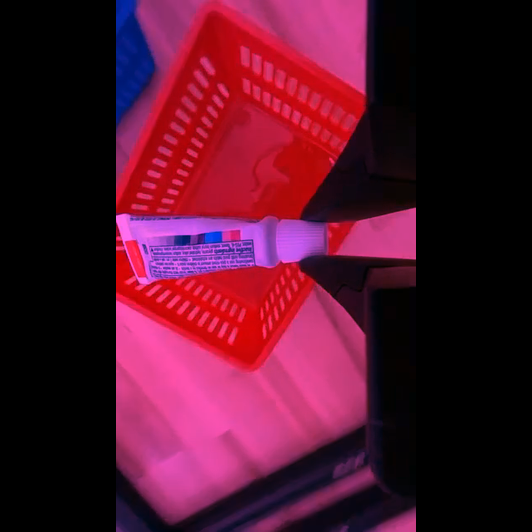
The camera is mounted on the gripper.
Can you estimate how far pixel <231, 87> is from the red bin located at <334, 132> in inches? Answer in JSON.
{"value_in": 3}
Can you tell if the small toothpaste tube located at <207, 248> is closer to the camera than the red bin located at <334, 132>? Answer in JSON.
{"value": true}
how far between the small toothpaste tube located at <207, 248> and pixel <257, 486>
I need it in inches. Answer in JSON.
{"value_in": 9}
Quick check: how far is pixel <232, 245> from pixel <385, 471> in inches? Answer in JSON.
{"value_in": 3}
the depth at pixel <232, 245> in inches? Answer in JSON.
{"value_in": 4}
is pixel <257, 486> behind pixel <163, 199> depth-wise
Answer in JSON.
{"value": true}
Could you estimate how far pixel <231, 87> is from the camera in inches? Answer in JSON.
{"value_in": 6}
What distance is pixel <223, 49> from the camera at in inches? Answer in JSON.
{"value_in": 5}
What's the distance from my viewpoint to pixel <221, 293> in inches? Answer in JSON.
{"value_in": 7}
